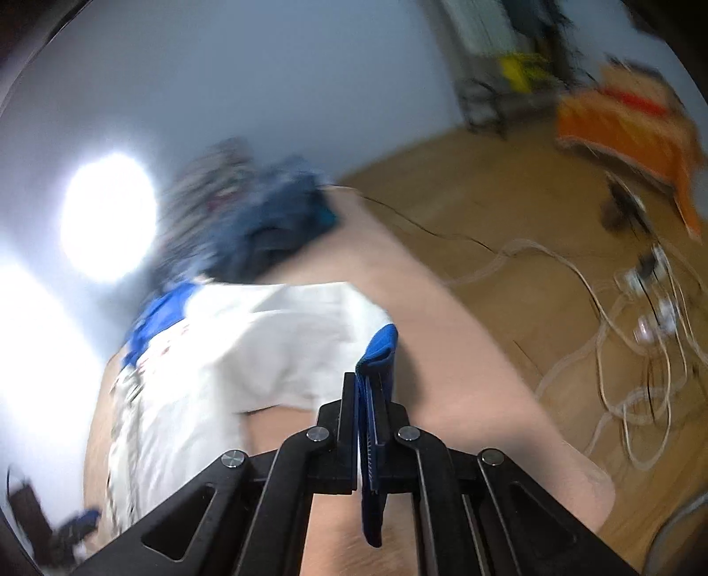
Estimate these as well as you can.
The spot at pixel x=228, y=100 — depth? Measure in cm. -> Looks like 119.2 cm.
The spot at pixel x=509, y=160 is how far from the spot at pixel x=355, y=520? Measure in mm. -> ~1633 mm
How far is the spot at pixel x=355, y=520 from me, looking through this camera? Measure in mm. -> About 176 mm from the camera.
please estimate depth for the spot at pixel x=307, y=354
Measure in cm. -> It's roughly 28.1 cm from the lens.
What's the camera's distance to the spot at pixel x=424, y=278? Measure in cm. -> That's 34.3 cm.
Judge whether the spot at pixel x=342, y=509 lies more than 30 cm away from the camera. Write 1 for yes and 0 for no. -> 0
